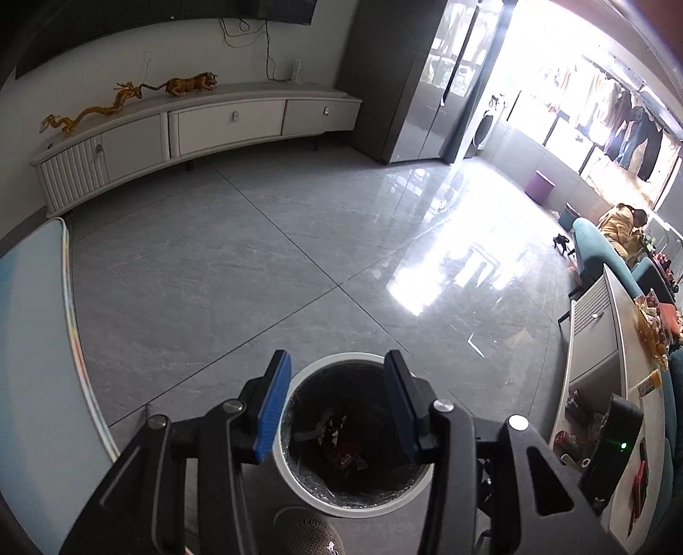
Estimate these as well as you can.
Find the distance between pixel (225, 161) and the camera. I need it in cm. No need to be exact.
approximately 120 centimeters
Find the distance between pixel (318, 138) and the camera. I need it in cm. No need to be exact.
approximately 154 centimeters
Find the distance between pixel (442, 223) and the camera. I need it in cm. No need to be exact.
approximately 129 centimeters
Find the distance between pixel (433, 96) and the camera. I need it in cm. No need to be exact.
approximately 129 centimeters
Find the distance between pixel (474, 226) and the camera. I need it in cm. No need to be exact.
approximately 139 centimeters
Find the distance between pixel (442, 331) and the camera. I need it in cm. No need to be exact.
approximately 82 centimeters
